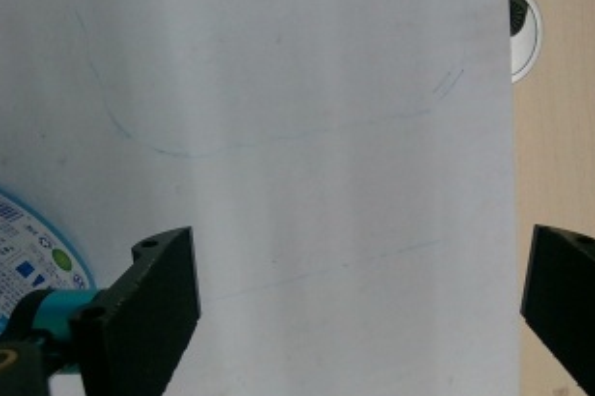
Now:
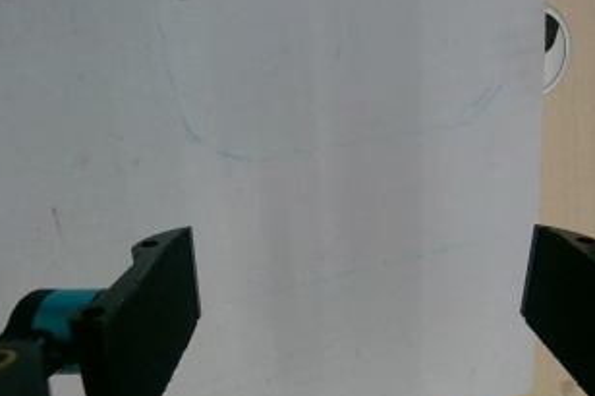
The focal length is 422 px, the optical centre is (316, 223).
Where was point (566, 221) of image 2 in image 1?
[550, 216]
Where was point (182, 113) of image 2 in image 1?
[110, 107]
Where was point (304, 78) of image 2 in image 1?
[242, 67]
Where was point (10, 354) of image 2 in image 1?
on the gripper
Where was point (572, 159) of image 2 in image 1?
[552, 149]
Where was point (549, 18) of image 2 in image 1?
out of view
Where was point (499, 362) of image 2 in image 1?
[480, 369]
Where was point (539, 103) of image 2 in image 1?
[508, 88]
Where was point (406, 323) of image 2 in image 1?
[373, 329]
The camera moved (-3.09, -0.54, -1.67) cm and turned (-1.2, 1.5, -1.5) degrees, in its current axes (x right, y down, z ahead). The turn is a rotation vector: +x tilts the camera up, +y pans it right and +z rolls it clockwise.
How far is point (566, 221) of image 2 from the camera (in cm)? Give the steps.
In image 1: (550, 216)
Lens distortion: small
Without the rotation = (550, 216) rotated by (1.2, -1.5, 1.5) degrees = (536, 213)
Disparity in x = 536 - 566 = -30 px
Pixels from centre = 536 - 316 = 220 px
Depth = (focal length × move right - pixels from centre × move ahead) / disparity = (422 × (-3.09) - 220 × (-1.67)) / (-30) = (-1303.98 - (-367.4)) / (-30) = -936.58 / (-30) = 31.2 cm
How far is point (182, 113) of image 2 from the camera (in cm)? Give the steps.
In image 1: (110, 107)
Lens distortion: small
Without the rotation = (110, 107) rotated by (1.2, -1.5, 1.5) degrees = (98, 90)
Disparity in x = 98 - 182 = -84 px
Pixels from centre = 98 - 316 = -218 px
Depth = (focal length × move right - pixels from centre × move ahead) / disparity = (422 × (-3.09) - (-218) × (-1.67)) / (-84) = (-1303.98 - 364.06) / (-84) = -1668.04 / (-84) = 19.9 cm
